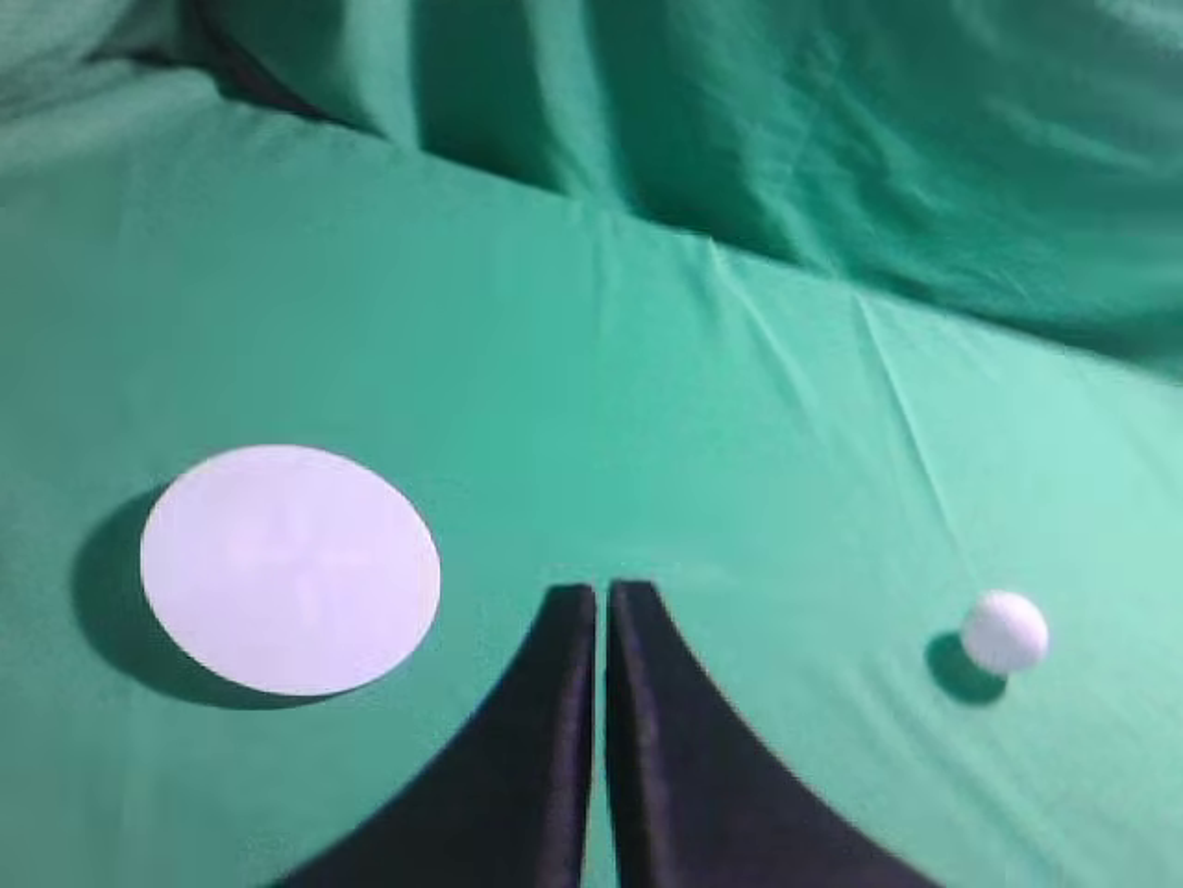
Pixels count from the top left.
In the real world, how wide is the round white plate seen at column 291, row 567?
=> around 11.5 cm
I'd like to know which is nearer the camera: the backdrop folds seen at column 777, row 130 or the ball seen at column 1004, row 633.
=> the ball
